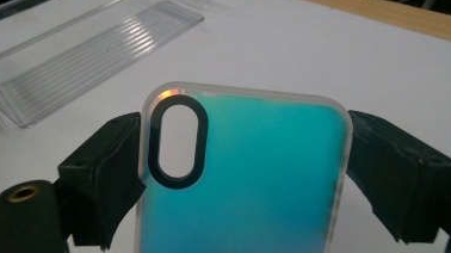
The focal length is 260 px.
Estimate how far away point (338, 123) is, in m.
0.078
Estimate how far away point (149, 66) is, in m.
0.299
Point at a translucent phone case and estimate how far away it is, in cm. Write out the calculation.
Position in the image: (253, 202)
Edge pixels: (139, 166), (343, 177)
Size in pixels = sqrt((343 - 139)^2 + (177 - 166)^2) = 204 px
Actual size: about 6.5 cm
Distance = focal length * actual size / size in pixels = 260 * 6.5 / 204 = 8.3 cm
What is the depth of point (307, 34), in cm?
31.2
